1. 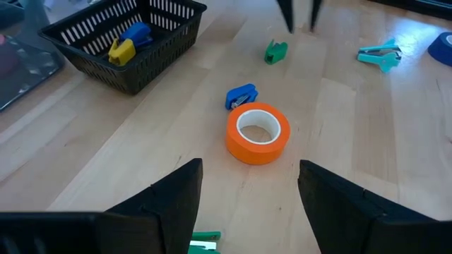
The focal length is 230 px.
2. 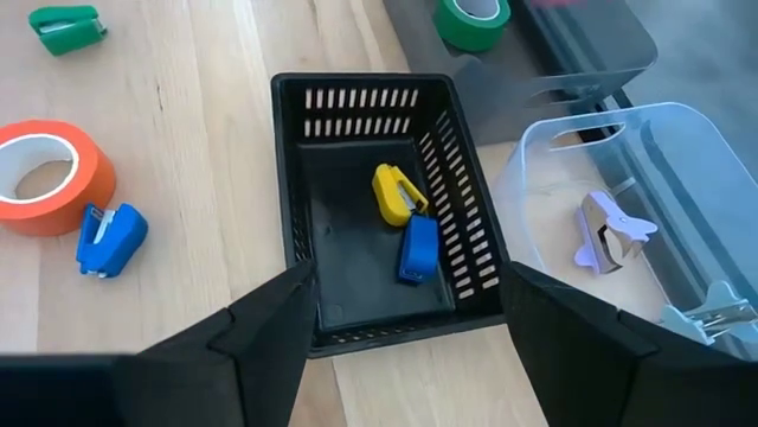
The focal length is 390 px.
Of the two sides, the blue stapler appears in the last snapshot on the left.
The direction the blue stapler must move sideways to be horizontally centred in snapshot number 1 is left.
